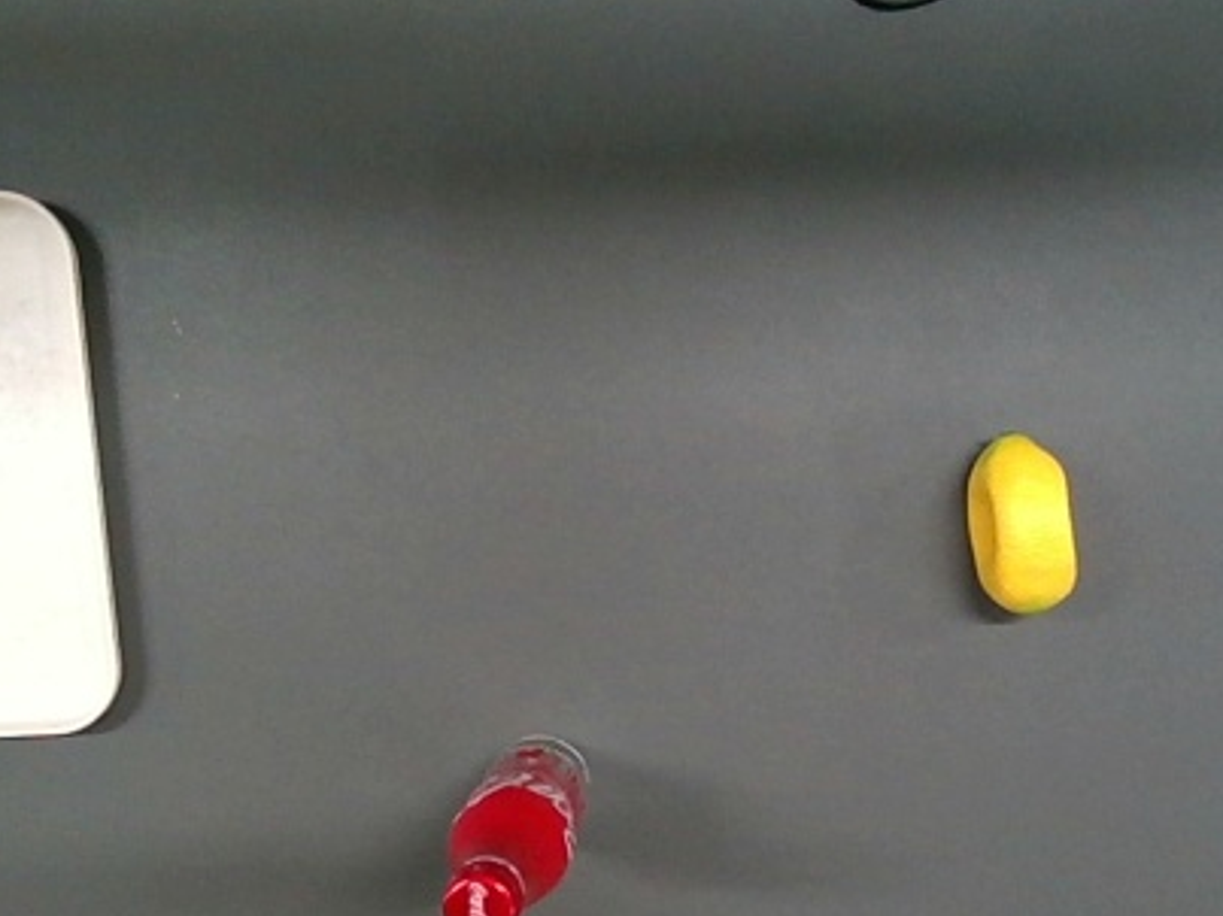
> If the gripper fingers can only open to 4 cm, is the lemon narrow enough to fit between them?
No.
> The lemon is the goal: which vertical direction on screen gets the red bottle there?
Up.
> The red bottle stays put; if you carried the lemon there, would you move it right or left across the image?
Left.
